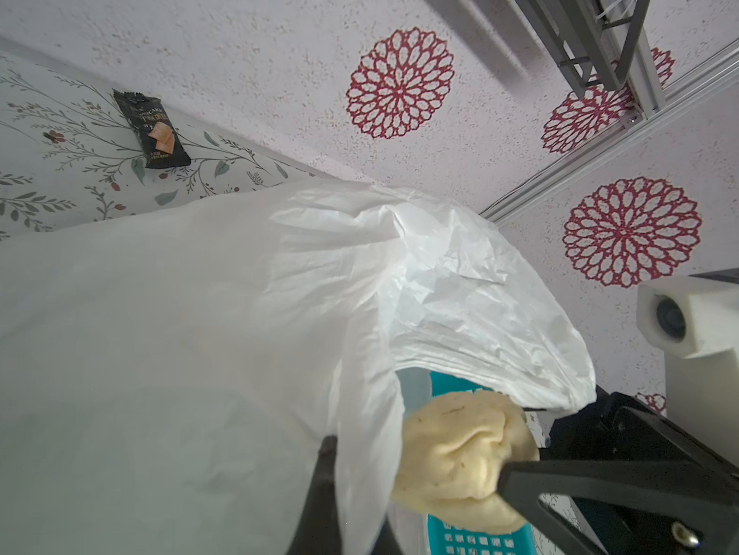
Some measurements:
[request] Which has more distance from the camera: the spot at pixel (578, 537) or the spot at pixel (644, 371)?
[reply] the spot at pixel (644, 371)
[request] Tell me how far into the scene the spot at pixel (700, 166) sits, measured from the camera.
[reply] 24.3 in
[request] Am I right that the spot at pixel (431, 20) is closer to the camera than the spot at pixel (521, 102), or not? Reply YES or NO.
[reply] YES
